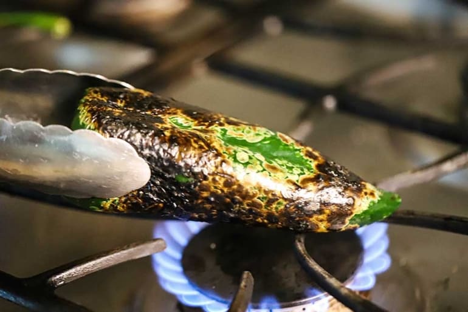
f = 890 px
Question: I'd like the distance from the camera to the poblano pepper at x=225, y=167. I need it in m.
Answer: Its depth is about 0.317 m.

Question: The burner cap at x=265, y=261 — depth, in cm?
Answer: Approximately 35.2 cm.

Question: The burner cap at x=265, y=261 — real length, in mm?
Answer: Somewhere around 71 mm.

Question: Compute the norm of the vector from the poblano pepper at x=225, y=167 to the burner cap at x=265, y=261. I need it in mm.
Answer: They're about 54 mm apart.

